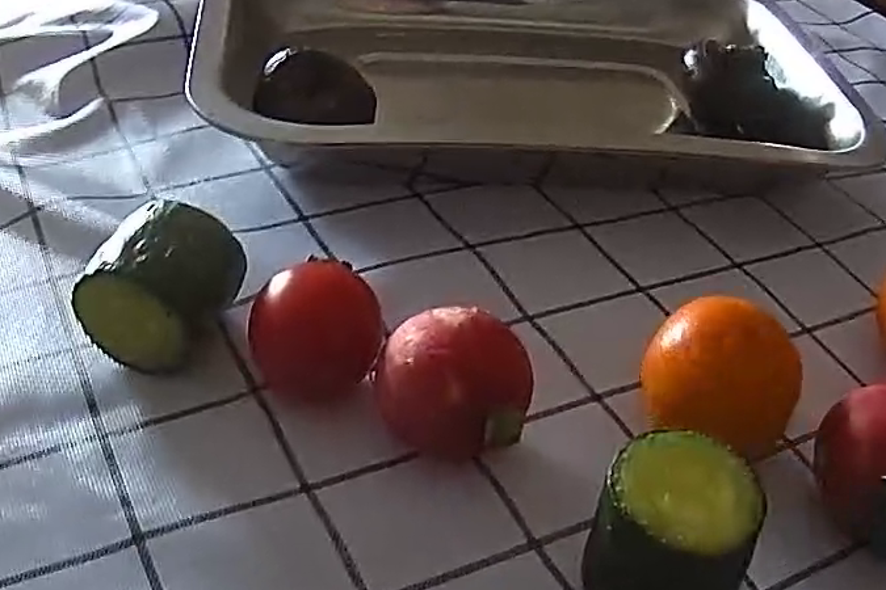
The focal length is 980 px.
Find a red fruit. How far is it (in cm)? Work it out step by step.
Position in the image: (456, 373)
Edge pixels: (376, 382), (533, 382)
Apparent span = 533 - 376 = 157 px
True span ≈ 3.5 cm
Depth = focal length · true span / apparent span = 980 · 3.5 / 157 = 21.8 cm
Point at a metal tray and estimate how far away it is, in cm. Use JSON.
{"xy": [507, 59], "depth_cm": 39.3}
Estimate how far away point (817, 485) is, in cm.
23.3
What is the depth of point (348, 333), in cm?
23.0
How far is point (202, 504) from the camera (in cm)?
21.8
